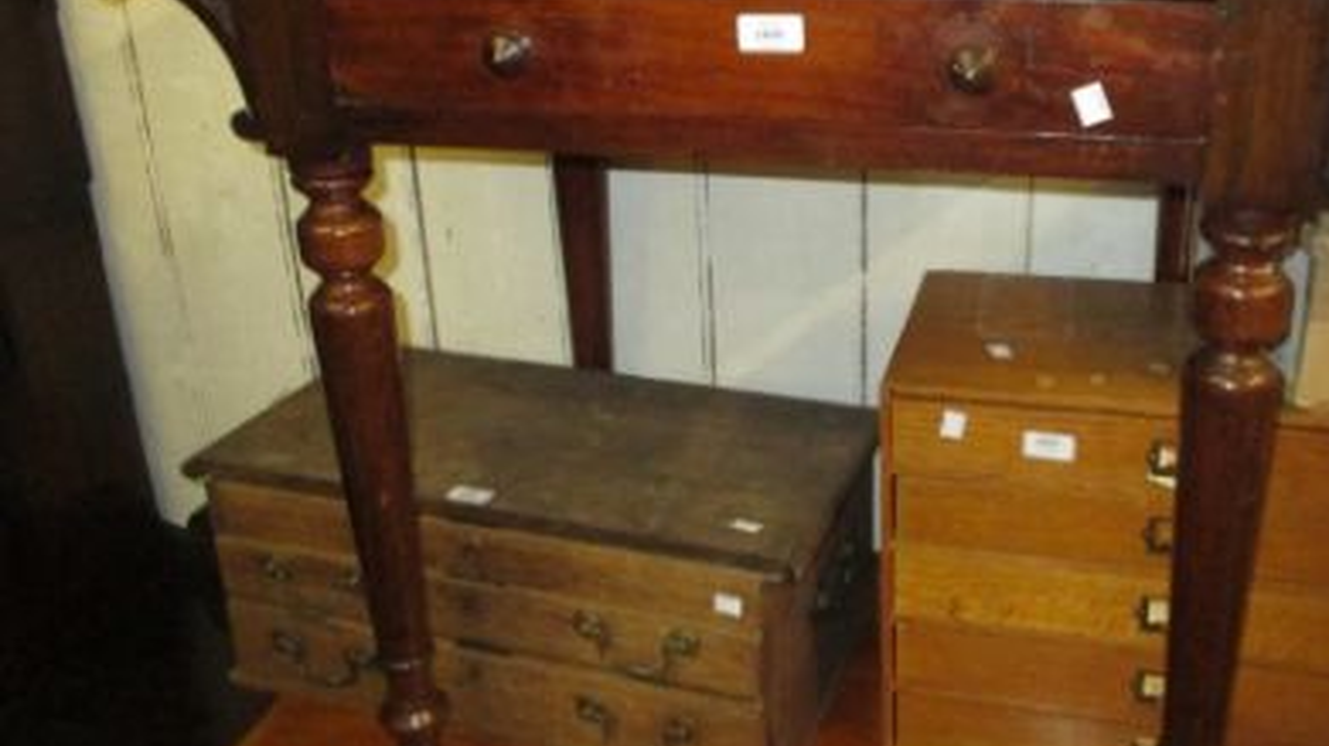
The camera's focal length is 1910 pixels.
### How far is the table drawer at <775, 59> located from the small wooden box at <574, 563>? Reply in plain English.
My estimate is 0.50 m.

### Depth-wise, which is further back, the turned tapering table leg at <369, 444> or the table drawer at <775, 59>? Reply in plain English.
The turned tapering table leg.

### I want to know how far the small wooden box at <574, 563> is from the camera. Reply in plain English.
I'd estimate 1.43 m.

